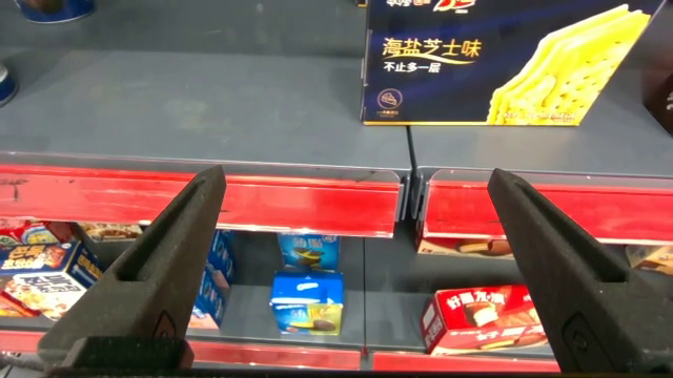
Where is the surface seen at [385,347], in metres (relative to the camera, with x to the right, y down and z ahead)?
(0.079, 0.245, 0.527)

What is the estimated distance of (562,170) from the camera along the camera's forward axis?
221mm

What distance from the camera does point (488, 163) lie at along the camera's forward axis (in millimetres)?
225

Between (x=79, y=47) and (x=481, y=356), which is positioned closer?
(x=79, y=47)

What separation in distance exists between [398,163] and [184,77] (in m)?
0.196

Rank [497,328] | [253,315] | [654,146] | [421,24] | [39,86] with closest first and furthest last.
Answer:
[421,24] → [654,146] → [39,86] → [497,328] → [253,315]

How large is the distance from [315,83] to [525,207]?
217 millimetres

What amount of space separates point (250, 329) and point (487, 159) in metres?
0.454

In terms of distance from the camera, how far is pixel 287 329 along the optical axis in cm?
50.9

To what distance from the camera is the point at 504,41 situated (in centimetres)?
20.2

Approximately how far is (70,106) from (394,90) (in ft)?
0.814

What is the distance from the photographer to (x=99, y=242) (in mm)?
616

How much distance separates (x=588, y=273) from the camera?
3.10 inches

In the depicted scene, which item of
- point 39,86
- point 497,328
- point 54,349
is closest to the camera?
point 54,349

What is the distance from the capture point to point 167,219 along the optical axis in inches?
3.58

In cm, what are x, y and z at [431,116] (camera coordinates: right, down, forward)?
(6.9, -5.2, 24.3)

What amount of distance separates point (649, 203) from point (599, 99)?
96 mm

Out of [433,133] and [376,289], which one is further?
[376,289]

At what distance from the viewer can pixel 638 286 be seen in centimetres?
7.5

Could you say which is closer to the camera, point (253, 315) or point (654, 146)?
point (654, 146)

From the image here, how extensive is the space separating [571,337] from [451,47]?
17.4 centimetres

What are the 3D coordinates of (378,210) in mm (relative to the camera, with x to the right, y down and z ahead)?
(29, 15, 228)

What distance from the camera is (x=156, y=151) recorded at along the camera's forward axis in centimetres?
23.3
